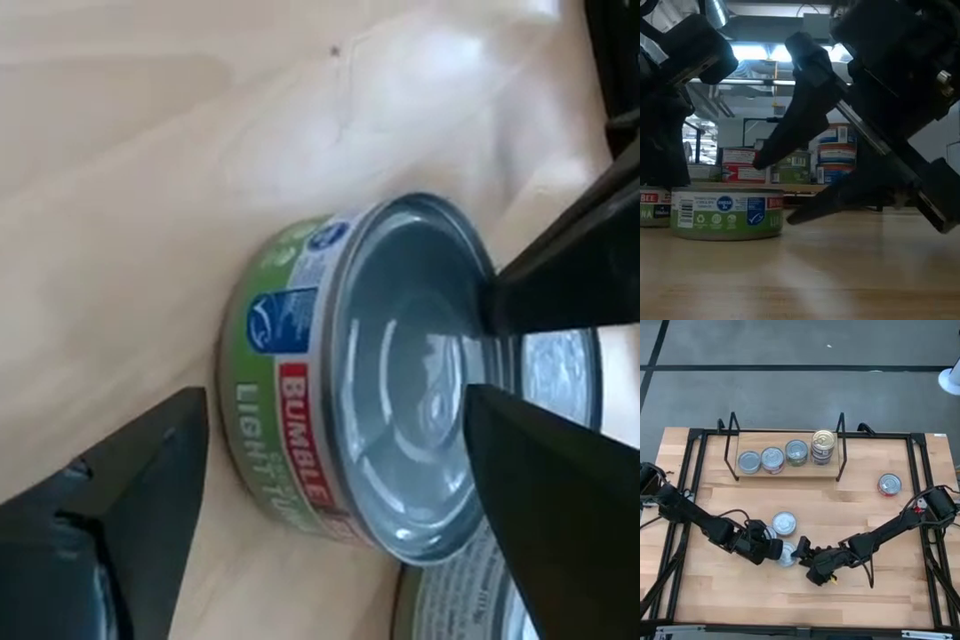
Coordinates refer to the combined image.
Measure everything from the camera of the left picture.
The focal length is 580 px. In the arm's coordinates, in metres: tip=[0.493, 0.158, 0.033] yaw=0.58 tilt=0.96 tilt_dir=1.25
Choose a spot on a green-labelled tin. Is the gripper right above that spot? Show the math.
Green-labelled tin: at (319, 401)
Going straight down, the gripper lands at: (318, 415)
Gap right in the picture ≈ -0.001 m
Gap up in the picture ≈ 0.003 m
Picture right, in the arm's axes = (cos(yaw), sin(yaw)) = (cos(0.58), sin(0.58)) = (0.836, 0.548)
Picture up, in the arm's axes = (-sin(yaw), cos(yaw)) = (-0.548, 0.836)
Move = gap right × picture right + gap up × picture up = -0.001 × (0.836, 0.548) + 0.003 × (-0.548, 0.836) = (-0.002, 0.002) m
New position = tip + move = (0.493, 0.158) + (-0.002, 0.002) = (0.491, 0.160) m
Length of the move = √((-0.002)² + 0.002²) = 0.003 m
Lined up (within 0.02 m)? 0.003 < 0.02, so yes
